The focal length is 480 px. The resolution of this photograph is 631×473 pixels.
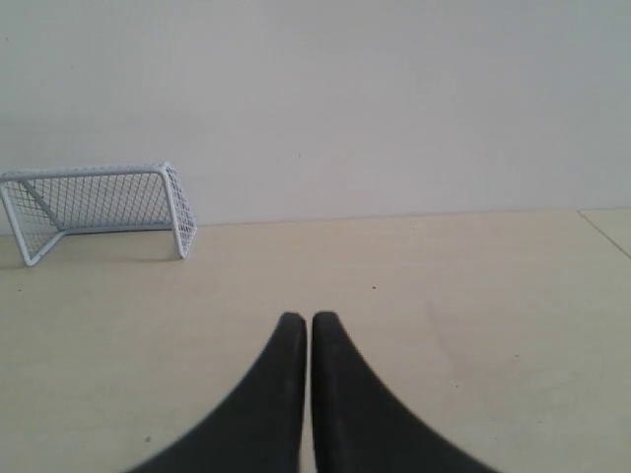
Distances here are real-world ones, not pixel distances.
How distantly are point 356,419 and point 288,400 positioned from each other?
1.1cm

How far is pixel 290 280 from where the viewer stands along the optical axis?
56.7 cm

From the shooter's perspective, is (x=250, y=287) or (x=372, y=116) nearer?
(x=250, y=287)

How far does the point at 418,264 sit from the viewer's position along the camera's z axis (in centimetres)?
58.2

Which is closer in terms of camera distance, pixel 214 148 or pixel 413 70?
pixel 413 70

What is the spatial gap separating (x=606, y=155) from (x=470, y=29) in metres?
0.257

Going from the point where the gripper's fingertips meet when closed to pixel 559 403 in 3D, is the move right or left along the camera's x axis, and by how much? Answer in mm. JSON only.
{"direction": "right", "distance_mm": 196}

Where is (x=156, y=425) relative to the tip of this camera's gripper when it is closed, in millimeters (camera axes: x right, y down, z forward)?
(-125, 136, 273)

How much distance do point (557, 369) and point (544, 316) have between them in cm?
7.2

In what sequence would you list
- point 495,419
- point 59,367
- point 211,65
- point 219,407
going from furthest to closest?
point 211,65
point 59,367
point 495,419
point 219,407

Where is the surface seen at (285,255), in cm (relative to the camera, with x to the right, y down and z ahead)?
(-3.6, 5.1, 61.8)

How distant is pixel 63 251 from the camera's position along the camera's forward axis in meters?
0.660

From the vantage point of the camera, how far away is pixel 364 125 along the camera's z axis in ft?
2.077

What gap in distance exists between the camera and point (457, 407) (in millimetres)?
393

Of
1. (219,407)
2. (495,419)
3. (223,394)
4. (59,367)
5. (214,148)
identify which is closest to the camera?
(219,407)

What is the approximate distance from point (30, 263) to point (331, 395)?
658mm

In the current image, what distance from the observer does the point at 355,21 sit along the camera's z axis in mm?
572

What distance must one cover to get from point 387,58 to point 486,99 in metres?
0.136

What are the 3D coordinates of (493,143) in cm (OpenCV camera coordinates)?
(23.7, -9.6, 64.3)

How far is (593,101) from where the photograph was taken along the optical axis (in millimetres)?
615

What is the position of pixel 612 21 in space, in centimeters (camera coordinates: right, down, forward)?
(34.8, -22.7, 56.9)

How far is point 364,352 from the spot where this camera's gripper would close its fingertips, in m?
0.350

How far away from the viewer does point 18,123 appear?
0.638m

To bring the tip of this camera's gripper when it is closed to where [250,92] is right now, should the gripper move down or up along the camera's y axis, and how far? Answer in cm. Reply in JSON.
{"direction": "up", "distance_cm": 18.8}

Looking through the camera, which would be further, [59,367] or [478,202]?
[478,202]

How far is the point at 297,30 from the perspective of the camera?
578mm

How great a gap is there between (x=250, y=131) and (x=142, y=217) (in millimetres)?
203
